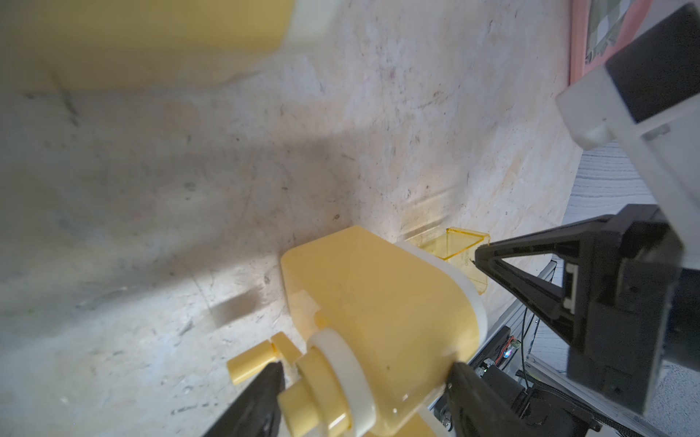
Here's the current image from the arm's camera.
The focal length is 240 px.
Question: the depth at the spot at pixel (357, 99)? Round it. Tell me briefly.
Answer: The distance from the camera to the spot at pixel (357, 99) is 12 cm.

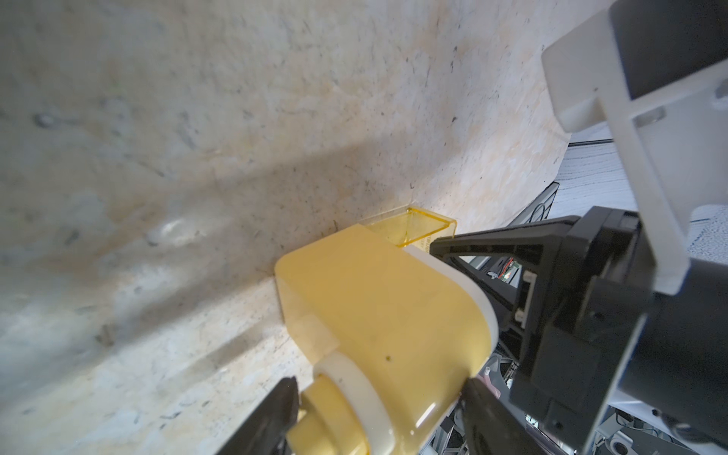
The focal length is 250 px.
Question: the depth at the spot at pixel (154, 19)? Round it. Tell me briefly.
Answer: The distance from the camera to the spot at pixel (154, 19) is 6 cm.

